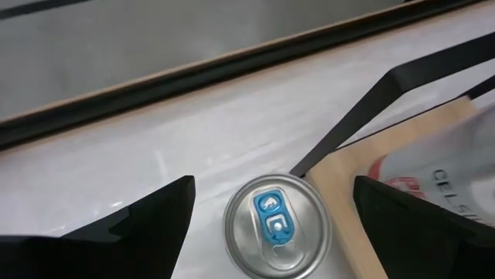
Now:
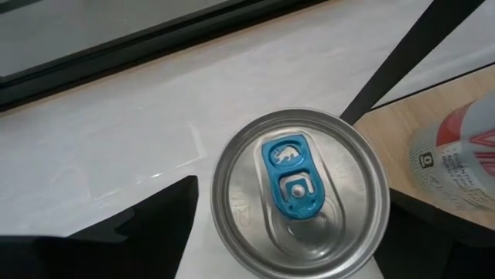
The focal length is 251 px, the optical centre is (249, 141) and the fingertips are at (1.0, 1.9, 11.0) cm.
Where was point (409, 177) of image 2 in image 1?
[351, 205]
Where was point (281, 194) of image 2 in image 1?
[267, 229]
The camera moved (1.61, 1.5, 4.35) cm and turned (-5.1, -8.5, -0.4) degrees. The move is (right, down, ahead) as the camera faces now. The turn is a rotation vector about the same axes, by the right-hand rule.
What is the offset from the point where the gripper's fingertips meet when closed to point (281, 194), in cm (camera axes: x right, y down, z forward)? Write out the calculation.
In image 1: (267, 229)
Lens distortion: small
Corrected for the turn = (267, 229) rotated by (5.1, 8.5, 0.4) degrees = (304, 206)
Disparity in x = 304 − 281 = 23 px
Pixels from centre = 304 − 249 = 55 px
Depth = (focal length × move right − pixels from centre × move ahead) ÷ disparity = (251 × 1.61 − 55 × 4.35) ÷ 23 = (404.11 − 239.25) ÷ 23 = 164.86 ÷ 23 = 7.2 cm
Right of the camera = (x − centre x) × depth ÷ focal length = (281 − 249) × 7.2 ÷ 251 = 0.9 cm
Down from the camera = (y − centre y) × depth ÷ focal length = (194 − 141) × 7.2 ÷ 251 = 1.5 cm
Offset = (right, down, depth) − fingertips = (0.9, 1.5, 7.2) − (1.0, 1.9, 11.0) = (-0.1, -0.4, -3.8) cm
Would closing now pinch that exact spot? maybe
